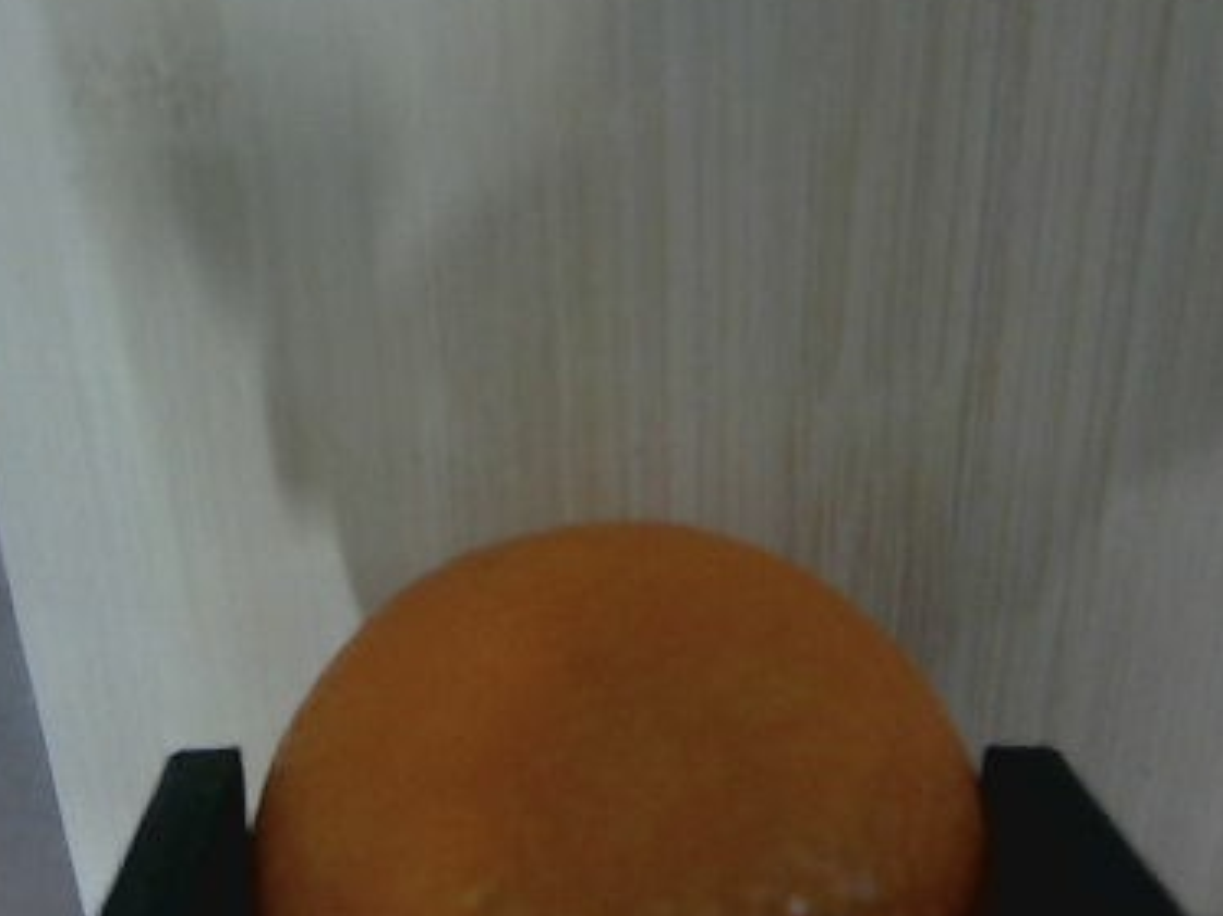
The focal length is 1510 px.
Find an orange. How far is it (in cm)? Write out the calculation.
Position in the image: (619, 790)
Edges: (266, 786), (972, 786)
Span in pixels = 972 - 266 = 706 px
True span ≈ 6.1 cm
Distance from the camera = focal length * true span / span in pixels = 1510 * 6.1 / 706 = 13.0 cm
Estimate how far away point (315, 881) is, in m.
0.125
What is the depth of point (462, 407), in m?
0.166
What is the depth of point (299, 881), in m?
0.125
